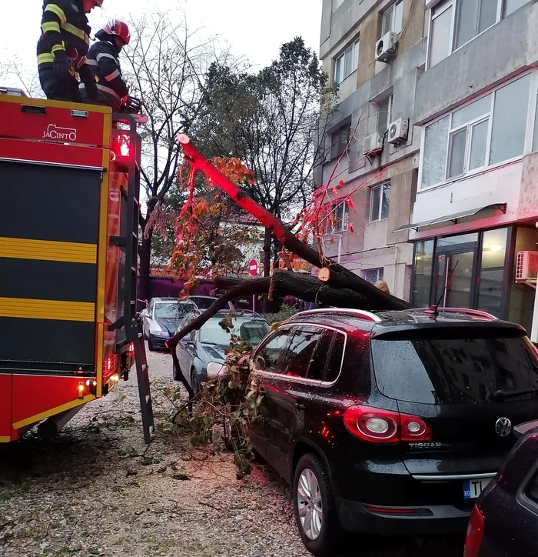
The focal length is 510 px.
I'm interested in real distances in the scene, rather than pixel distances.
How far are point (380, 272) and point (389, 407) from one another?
14.1 metres

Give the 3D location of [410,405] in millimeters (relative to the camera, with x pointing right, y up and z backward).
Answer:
(871, -785, -3150)

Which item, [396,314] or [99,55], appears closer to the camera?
[396,314]

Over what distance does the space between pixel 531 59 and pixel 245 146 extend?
10033 millimetres

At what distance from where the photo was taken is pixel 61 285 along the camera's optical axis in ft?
15.0

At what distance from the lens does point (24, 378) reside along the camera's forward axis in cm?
448

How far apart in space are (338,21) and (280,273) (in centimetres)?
1814

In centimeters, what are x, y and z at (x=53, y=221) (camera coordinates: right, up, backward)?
(-193, 51, -458)

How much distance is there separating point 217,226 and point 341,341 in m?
4.90

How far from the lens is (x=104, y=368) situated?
4.76 meters

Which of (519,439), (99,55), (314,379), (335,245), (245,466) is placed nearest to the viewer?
(519,439)

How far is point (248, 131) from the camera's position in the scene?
17516 mm

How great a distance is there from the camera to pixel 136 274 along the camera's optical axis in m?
5.98

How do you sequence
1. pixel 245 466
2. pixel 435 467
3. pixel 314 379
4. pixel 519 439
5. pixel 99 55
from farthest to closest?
pixel 99 55 > pixel 245 466 > pixel 314 379 > pixel 435 467 > pixel 519 439

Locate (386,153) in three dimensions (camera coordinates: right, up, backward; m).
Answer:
(3.78, 4.03, -16.47)

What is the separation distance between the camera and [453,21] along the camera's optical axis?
471 inches

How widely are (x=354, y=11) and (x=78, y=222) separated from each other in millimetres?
18213

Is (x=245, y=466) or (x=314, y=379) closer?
(x=314, y=379)

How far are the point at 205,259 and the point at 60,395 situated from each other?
3862mm

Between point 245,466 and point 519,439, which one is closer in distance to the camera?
point 519,439

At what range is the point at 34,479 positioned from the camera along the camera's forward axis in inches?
194

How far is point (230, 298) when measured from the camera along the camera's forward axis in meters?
6.38

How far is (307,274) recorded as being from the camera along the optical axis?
257 inches
